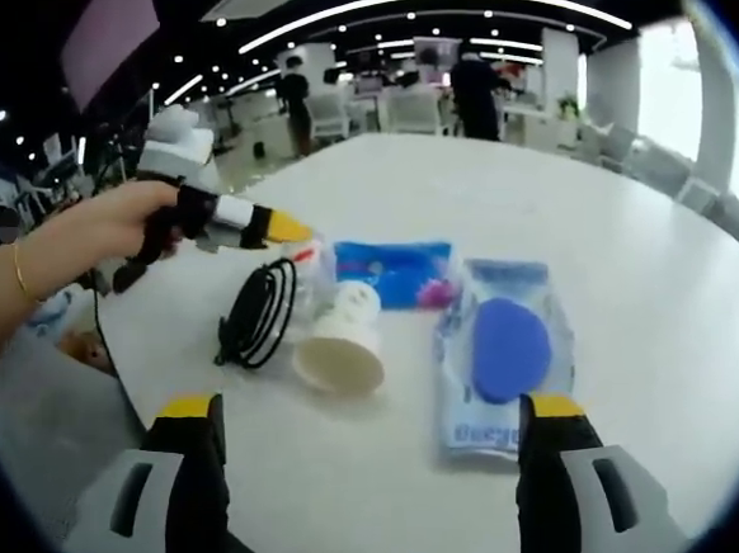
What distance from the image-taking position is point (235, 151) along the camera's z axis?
409.1 centimetres

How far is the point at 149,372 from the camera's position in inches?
8.96

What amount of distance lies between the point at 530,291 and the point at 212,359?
13.59 inches

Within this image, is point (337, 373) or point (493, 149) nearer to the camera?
point (337, 373)

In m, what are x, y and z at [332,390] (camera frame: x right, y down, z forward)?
(-0.031, 0.093, 0.206)

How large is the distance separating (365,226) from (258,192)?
0.380 meters

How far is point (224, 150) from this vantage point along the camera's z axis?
4.056 meters

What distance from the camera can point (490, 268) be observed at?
27.3cm

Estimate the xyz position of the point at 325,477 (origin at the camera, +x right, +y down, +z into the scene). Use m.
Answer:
(-0.031, 0.144, 0.152)

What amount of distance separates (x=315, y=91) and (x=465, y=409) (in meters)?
3.173

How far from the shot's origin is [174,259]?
0.428 metres

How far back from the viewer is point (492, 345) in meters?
0.211

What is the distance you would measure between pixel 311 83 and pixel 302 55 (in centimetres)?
77.3

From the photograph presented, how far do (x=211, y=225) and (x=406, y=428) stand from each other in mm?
228

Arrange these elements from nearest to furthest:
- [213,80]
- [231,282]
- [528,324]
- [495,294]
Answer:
[528,324]
[495,294]
[231,282]
[213,80]

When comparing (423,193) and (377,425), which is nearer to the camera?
(377,425)

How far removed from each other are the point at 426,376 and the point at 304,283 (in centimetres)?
14.2

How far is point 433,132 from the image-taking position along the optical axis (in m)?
2.257

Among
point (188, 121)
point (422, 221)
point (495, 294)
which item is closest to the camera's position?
point (188, 121)

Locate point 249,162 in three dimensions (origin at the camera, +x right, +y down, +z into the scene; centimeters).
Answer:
(-204.4, -194.9, 399.2)

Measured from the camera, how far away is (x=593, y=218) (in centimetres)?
38.5

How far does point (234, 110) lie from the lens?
370.7 cm

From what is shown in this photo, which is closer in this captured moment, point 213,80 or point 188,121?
point 188,121
